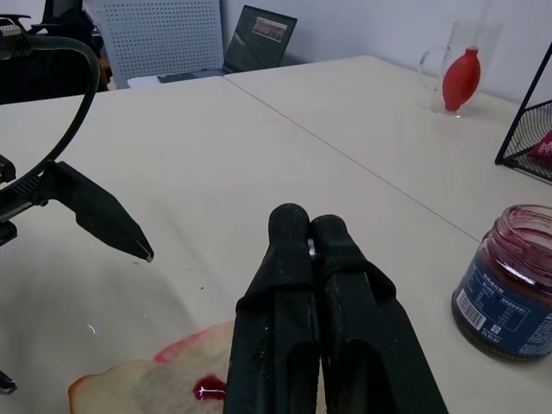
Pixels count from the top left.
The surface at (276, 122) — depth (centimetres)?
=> The depth is 47.8 centimetres.
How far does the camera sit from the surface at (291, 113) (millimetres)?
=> Around 511 millimetres.
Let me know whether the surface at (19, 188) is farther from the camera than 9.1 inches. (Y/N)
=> N.
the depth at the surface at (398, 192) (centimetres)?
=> About 34.5 centimetres.
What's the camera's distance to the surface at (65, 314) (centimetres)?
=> The camera is 21.9 centimetres from the surface at (65, 314).
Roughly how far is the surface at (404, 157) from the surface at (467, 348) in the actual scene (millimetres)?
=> About 251 millimetres apart.
